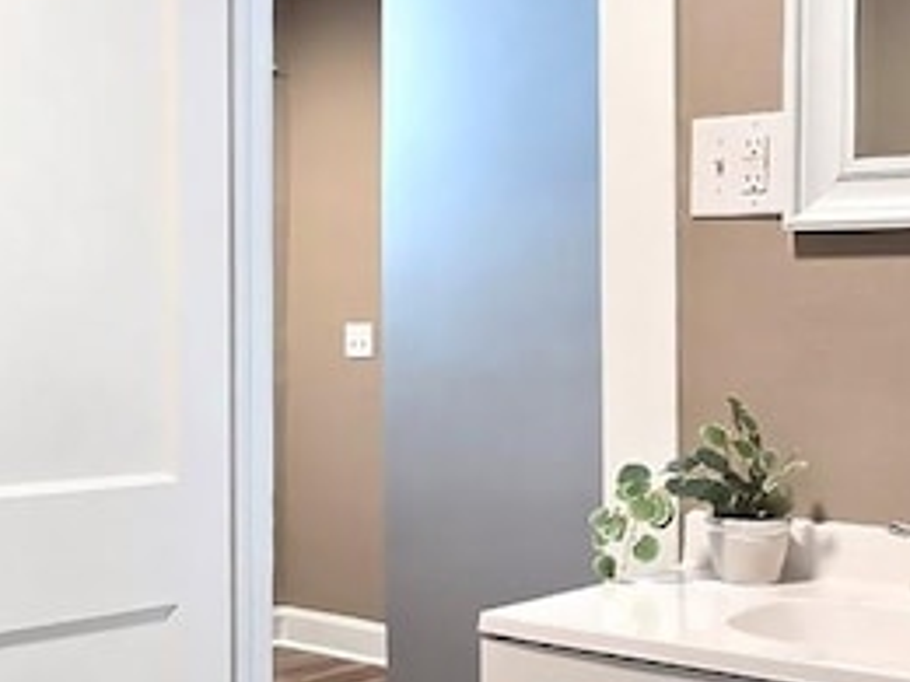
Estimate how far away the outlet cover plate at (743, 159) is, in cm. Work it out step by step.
Edges: (737, 114), (737, 218)
True size ≈ 13.0 cm
Size in pixels = 218 - 114 = 104 px
Focal length ≈ 1480 px
Distance = focal length * true size / size in pixels = 1480 * 13.0 / 104 = 185.0 cm
